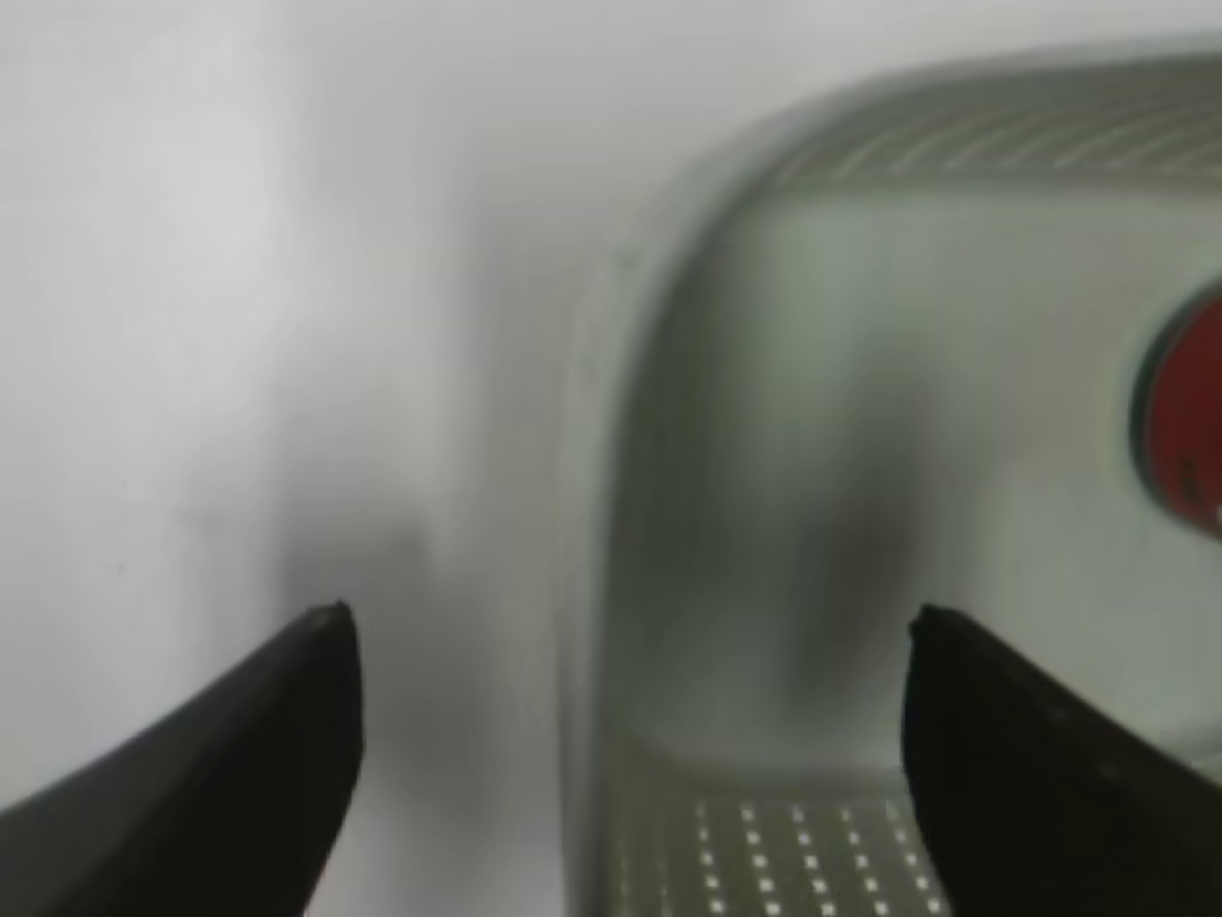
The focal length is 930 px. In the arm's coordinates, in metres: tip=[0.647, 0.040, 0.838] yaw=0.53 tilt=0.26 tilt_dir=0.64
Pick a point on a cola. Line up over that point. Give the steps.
Cola: at (1194, 409)
Going straight down, the gripper lands at: (551, 510)
Error right in the image ≈ 0.119 m
Error up in the image ≈ 0.017 m
Image right, in the arm's axes = (cos(yaw), sin(yaw)) = (cos(0.53), sin(0.53)) = (0.863, 0.506)
Image up, in the arm's axes = (-sin(yaw), cos(yaw)) = (-0.506, 0.863)
Move = error right × image right + error up × image up = 0.119 × (0.863, 0.506) + 0.017 × (-0.506, 0.863) = (0.094, 0.075) m
Goal = tip + move = (0.647, 0.040) + (0.094, 0.075) = (0.741, 0.115) m
Length of the move = √(0.094² + 0.075²) = 0.120 m
Already lined up (within 0.02 m)? 0.120 ≥ 0.02, so no
